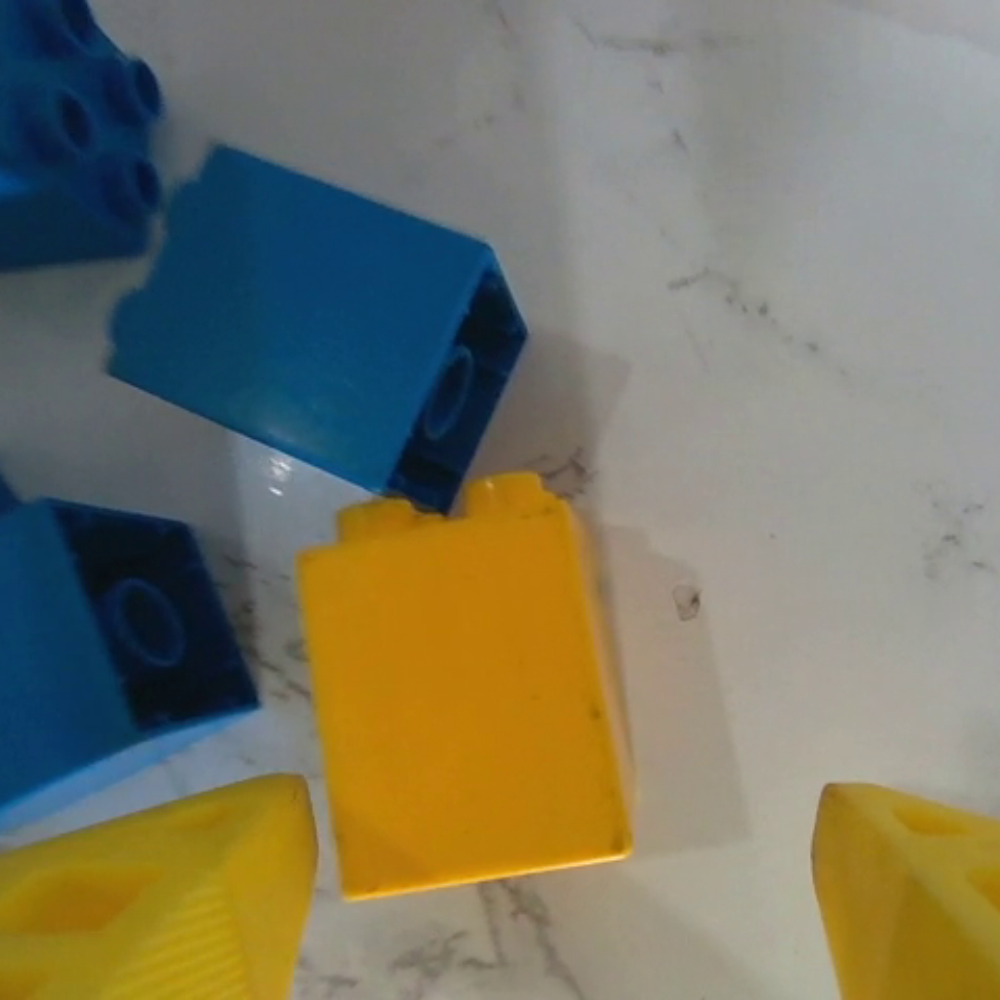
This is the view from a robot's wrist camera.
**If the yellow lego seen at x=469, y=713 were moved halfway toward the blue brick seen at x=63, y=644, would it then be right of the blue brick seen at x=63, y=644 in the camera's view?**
yes

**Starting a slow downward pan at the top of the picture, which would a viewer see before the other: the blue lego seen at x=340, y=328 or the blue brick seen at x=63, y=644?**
the blue lego

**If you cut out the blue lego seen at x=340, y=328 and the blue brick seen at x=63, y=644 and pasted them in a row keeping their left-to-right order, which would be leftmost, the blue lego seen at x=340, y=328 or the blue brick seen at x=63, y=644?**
the blue brick

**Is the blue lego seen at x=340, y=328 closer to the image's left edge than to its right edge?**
yes

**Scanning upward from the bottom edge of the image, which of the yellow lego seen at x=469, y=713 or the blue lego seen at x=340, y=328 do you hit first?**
the yellow lego

